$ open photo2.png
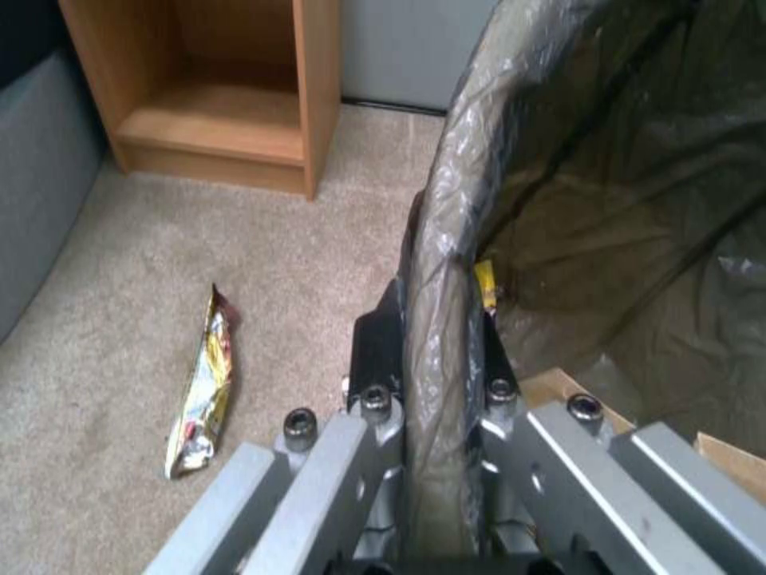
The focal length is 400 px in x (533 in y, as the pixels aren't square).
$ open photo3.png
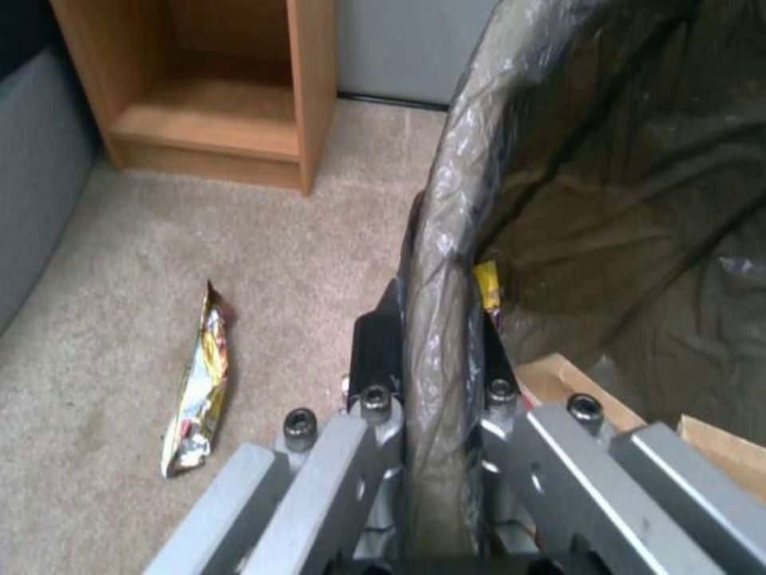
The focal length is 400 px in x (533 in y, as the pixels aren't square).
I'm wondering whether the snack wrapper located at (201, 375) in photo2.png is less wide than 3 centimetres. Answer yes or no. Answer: No
